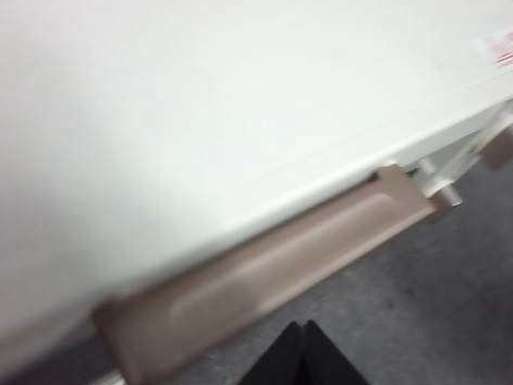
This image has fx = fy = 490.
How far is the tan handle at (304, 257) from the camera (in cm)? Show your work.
Actual size ≈ 13.3 cm
Edges: (112, 352), (426, 197)
Size in the image = √((426 − 112)² + (352 − 197)²) = 350 px
Depth = focal length × actual size / size in the image = 490 × 13.3 / 350 = 18.6 cm
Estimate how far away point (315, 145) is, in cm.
18.4
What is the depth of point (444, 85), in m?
0.22
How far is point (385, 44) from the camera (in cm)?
22.3
